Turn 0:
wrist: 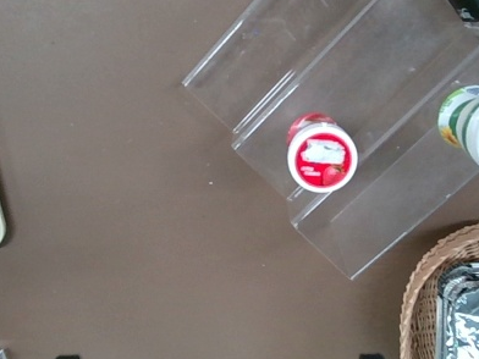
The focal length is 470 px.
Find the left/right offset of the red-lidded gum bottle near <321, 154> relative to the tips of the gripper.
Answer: Right by 6 centimetres.
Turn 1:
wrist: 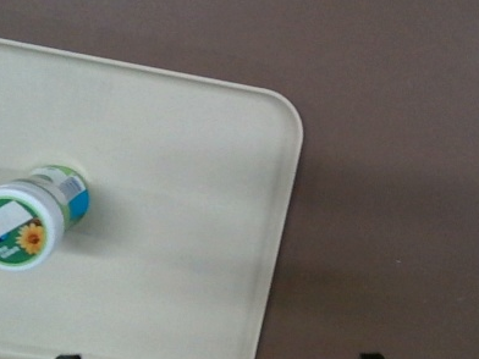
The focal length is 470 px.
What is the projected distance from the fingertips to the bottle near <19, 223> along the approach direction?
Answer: 14 centimetres.
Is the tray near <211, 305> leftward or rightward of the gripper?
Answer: Left.
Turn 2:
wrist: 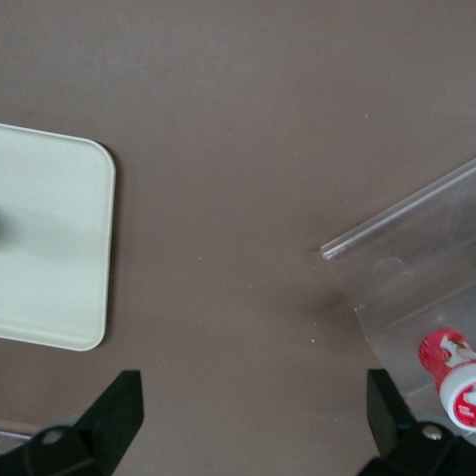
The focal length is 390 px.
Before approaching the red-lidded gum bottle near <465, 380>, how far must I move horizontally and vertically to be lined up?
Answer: Right by 16 centimetres / down by 8 centimetres.
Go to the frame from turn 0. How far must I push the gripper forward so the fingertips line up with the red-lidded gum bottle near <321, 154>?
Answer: 23 centimetres.
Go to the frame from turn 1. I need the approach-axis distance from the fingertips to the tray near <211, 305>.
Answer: 24 centimetres.
